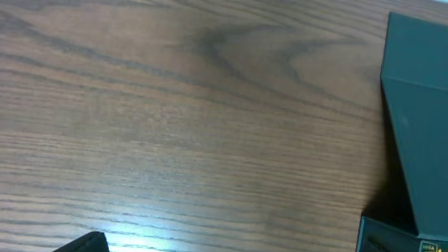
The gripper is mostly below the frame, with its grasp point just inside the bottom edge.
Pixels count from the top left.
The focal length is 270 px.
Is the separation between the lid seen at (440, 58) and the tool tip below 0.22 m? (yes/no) no
